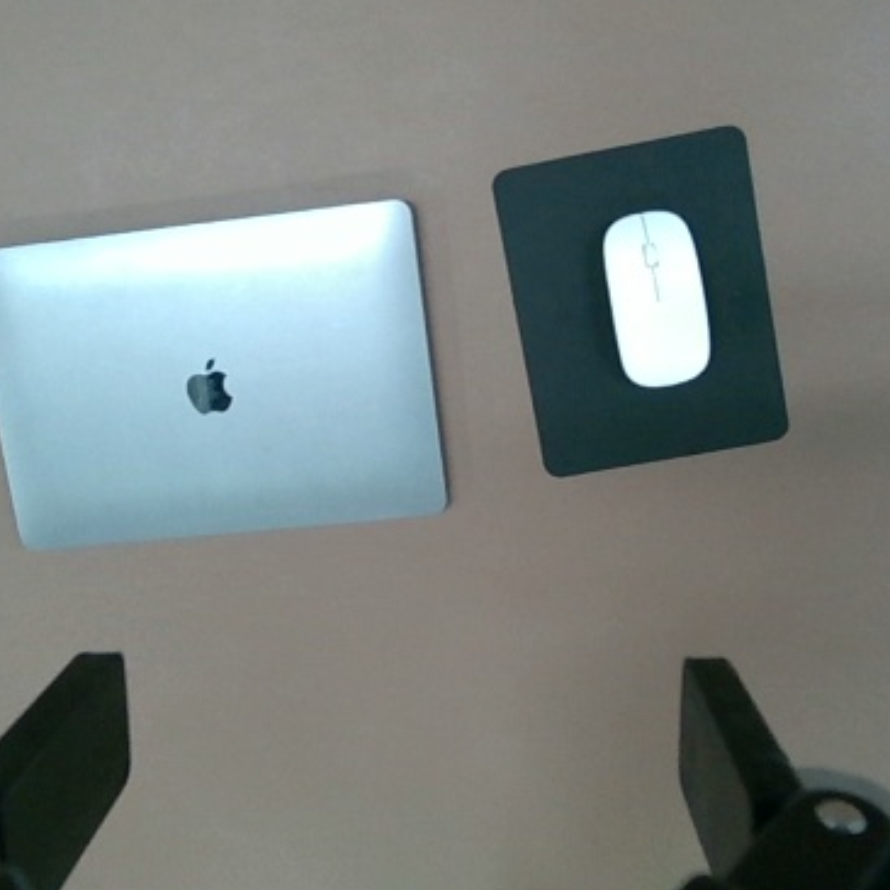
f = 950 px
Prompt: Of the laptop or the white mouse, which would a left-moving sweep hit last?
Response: the laptop

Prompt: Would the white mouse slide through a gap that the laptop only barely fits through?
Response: yes

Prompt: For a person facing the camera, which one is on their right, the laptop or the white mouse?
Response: the laptop

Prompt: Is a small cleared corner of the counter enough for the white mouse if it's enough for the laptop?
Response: yes

